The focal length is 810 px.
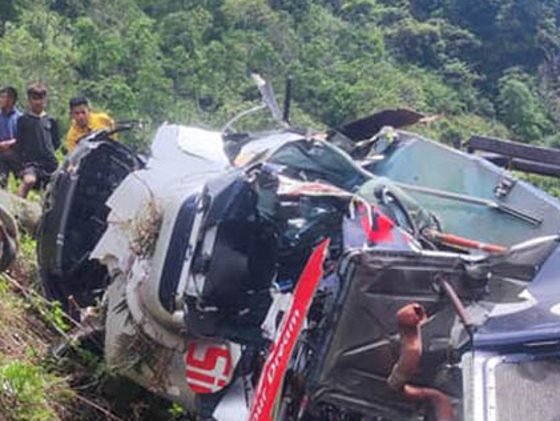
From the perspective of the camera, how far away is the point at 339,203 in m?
4.03

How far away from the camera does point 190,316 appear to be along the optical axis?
3.94 meters

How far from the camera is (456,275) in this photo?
3500mm

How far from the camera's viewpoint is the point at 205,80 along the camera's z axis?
37.1 meters

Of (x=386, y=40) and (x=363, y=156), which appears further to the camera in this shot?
(x=386, y=40)

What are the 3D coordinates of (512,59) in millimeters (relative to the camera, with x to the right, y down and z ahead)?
(14894, -9880, 58882)

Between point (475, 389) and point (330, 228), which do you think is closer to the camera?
point (475, 389)

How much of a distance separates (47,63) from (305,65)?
19327 mm

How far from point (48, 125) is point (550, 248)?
5.55 metres

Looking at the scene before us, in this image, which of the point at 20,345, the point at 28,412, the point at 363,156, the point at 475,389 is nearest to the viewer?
the point at 475,389

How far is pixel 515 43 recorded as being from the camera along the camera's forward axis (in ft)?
196

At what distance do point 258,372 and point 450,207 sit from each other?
165cm

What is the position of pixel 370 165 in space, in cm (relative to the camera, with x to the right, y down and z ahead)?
(57, -29, 569)

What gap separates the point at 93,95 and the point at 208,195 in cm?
2839

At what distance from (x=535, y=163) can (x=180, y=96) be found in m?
29.3

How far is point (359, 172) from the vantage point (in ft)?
15.7

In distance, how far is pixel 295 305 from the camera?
136 inches

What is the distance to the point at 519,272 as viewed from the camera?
11.6ft

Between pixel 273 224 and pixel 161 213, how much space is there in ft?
1.90

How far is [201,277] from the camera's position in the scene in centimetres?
399

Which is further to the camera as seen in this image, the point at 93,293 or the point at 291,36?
the point at 291,36

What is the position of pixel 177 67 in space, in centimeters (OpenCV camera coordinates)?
(-467, -645, 3673)

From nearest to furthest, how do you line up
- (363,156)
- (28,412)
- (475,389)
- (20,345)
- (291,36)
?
(475,389)
(28,412)
(20,345)
(363,156)
(291,36)
